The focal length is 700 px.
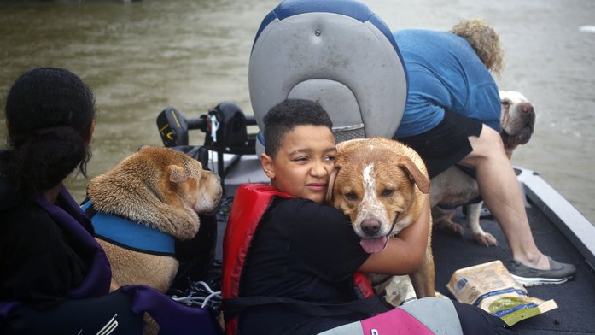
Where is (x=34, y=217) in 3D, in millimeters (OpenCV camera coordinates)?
(-906, 172, 2443)

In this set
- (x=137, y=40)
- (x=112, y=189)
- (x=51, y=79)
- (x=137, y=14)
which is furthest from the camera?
(x=137, y=14)

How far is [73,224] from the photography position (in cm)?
265

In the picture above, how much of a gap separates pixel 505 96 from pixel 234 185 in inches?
86.0

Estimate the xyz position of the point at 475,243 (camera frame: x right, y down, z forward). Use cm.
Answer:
(124, 53, 488)

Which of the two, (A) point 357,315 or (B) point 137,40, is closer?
(A) point 357,315

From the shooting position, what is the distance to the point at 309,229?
8.86 ft

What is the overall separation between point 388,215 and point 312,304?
0.59 metres

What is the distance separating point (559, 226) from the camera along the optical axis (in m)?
4.93

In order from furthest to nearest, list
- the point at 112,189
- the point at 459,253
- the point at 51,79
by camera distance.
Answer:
1. the point at 459,253
2. the point at 112,189
3. the point at 51,79

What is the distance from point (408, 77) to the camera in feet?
13.7

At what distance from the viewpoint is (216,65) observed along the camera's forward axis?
14322mm

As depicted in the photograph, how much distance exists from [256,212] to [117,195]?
895mm

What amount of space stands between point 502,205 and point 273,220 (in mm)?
2056

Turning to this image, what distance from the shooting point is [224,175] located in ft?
18.0

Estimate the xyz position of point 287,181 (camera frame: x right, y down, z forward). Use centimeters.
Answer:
(-4, 6, 300)

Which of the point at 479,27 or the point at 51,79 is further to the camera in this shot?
the point at 479,27

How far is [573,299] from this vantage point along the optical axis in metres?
4.03

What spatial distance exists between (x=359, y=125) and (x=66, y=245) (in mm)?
1990

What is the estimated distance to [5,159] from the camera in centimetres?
252

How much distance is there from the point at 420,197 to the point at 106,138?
20.6ft

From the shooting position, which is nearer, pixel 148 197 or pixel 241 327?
pixel 241 327

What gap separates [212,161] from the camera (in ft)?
18.3
